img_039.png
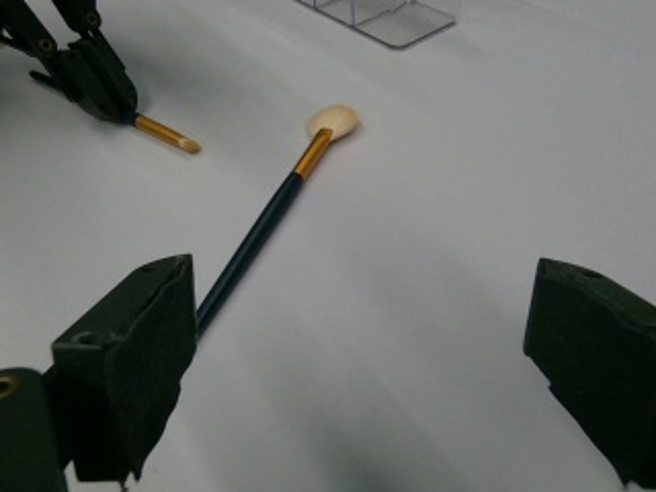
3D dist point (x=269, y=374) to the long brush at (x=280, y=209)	7.3 centimetres
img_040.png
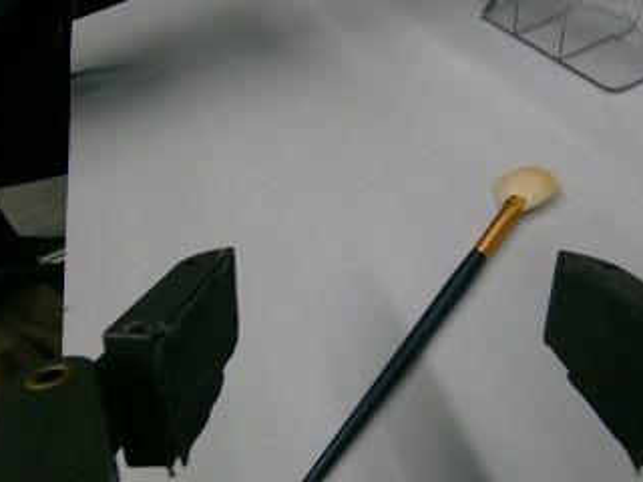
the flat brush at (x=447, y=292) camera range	16.9 centimetres
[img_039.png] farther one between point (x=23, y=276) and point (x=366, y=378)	point (x=23, y=276)
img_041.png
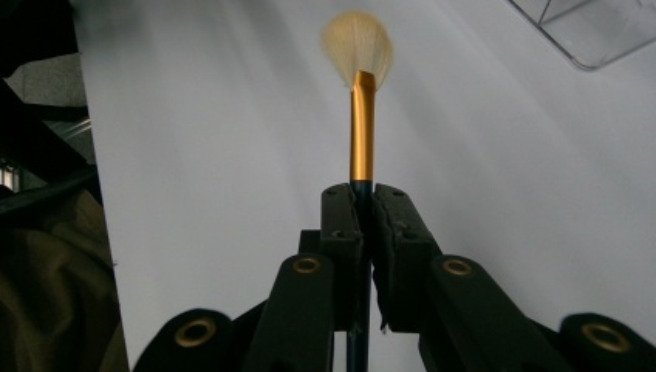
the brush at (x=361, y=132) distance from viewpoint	8.9 centimetres
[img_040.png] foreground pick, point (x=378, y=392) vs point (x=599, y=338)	point (x=599, y=338)
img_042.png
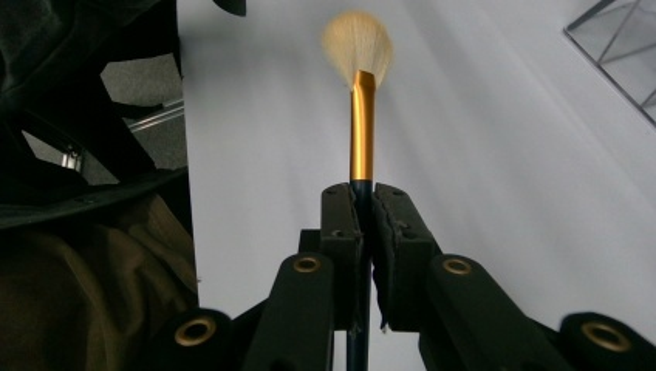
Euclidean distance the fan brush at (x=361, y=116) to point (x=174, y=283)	28.0 centimetres
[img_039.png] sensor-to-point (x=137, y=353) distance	7.0 centimetres
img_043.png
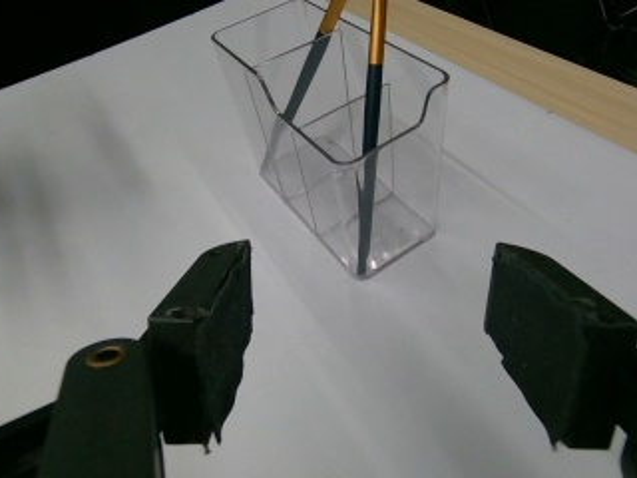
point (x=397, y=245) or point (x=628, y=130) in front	point (x=397, y=245)
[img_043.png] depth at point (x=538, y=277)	8.0 centimetres
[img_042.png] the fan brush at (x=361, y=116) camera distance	8.9 centimetres
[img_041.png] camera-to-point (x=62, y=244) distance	29.4 centimetres
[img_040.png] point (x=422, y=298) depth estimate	17.6 centimetres
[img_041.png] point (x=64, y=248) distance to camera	29.0 centimetres
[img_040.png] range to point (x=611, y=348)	7.3 centimetres
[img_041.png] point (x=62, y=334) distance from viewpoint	24.6 centimetres
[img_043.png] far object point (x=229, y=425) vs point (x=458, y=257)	point (x=458, y=257)
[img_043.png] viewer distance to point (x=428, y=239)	25.3 centimetres
